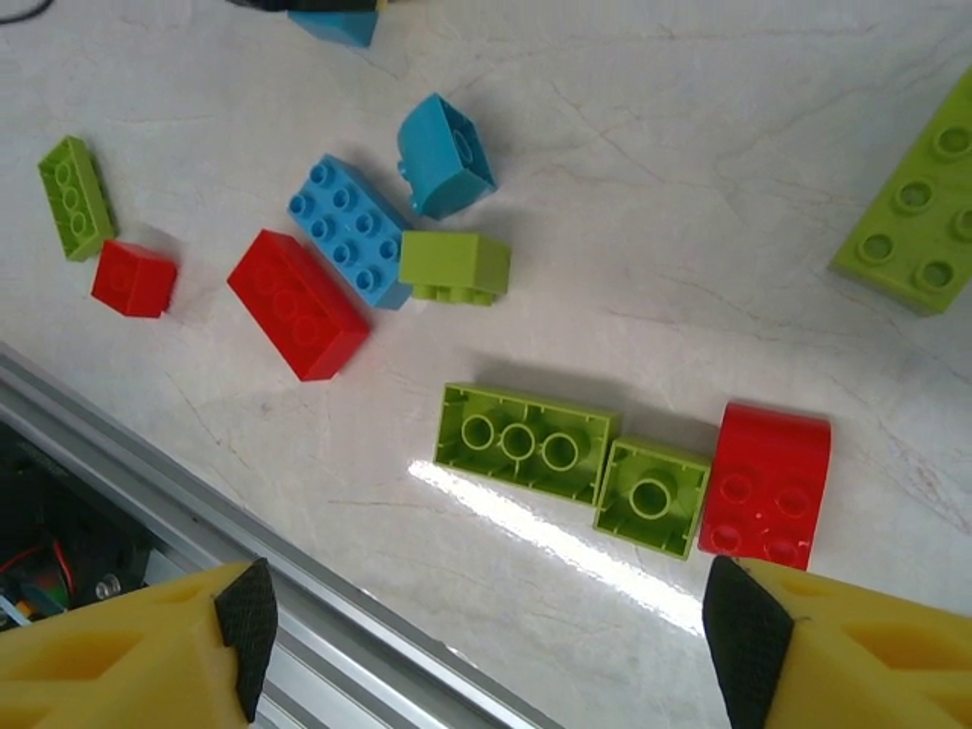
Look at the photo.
Input: If the image were rotated 180 degrees in its own plane, which side of the long green brick near (x=908, y=246) would the red block near (x=301, y=310) be on, right or left?
Output: right
Input: Sweeping sideways from the photo's centre, which direction gets you to the long green brick near (x=908, y=246) before you hit the edge, right or left?
Output: right
Input: If the small green brick near (x=447, y=266)'s image x-coordinate (increasing rightward) were mistakenly reported using the red block near (x=301, y=310)'s, would the value be too small or too large?
Output: too small
Input: In a camera coordinate system whose z axis points into the scene, would the long green brick near (x=908, y=246) sit at a higher z than the red block near (x=301, y=310)?
Output: no
Input: If the long green brick near (x=908, y=246) were perfectly sharp in this shot, would any blur on the red block near (x=301, y=310) come from it being behind the focus or in front of the focus?
Output: behind the focus
